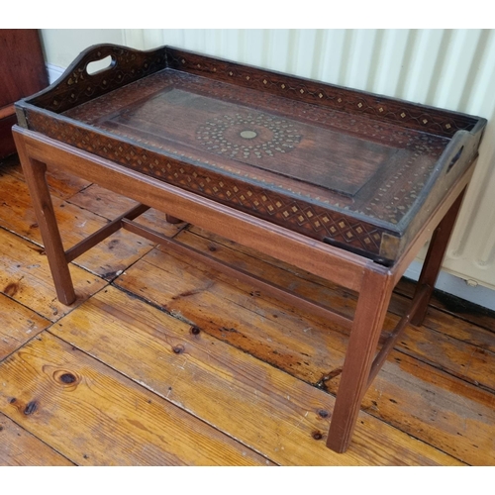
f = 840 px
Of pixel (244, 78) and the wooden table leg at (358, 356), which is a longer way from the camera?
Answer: pixel (244, 78)
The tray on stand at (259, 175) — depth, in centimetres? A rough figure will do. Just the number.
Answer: 135
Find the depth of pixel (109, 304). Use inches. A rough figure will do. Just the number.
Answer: 66
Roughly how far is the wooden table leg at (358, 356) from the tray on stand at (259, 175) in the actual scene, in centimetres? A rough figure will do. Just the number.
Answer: 33
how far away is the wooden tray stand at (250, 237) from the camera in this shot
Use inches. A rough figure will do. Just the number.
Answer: 50
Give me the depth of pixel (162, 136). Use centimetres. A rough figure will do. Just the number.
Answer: 145
